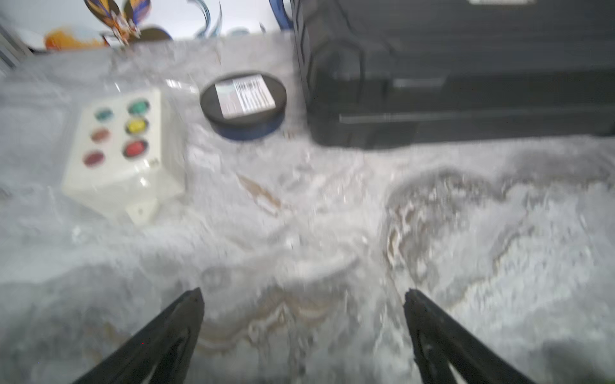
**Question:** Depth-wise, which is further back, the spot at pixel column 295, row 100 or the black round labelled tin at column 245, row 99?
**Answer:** spot at pixel column 295, row 100

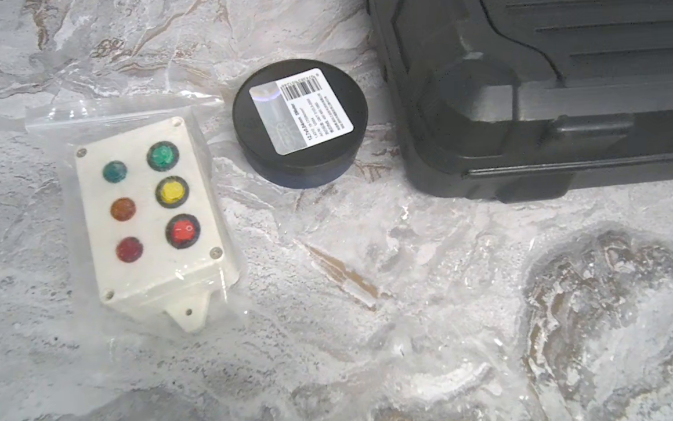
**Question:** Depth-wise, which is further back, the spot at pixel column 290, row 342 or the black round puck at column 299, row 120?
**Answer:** black round puck at column 299, row 120

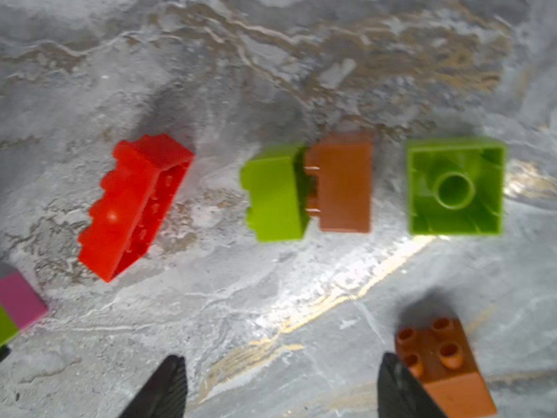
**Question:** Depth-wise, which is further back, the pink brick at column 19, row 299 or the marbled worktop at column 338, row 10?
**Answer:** pink brick

